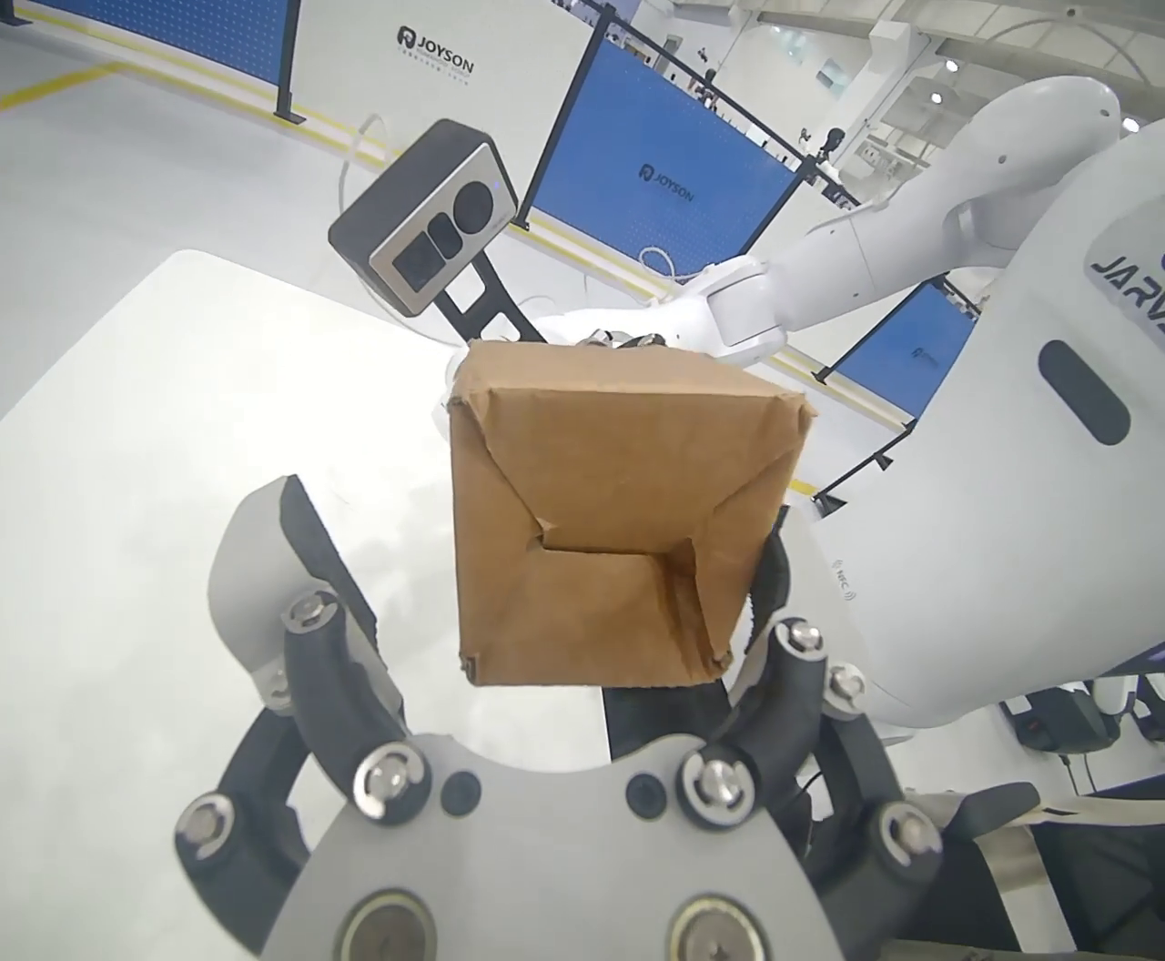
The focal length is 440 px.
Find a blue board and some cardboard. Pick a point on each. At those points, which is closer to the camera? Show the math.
Blue board: pixel (644, 168), depth ≈ 258.6 cm
Cardboard: pixel (621, 485), depth ≈ 10.2 cm
Comparison: 10.2 < 258.6
Closer: cardboard
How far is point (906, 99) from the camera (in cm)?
335.5
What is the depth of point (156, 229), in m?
1.382
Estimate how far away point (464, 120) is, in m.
2.394
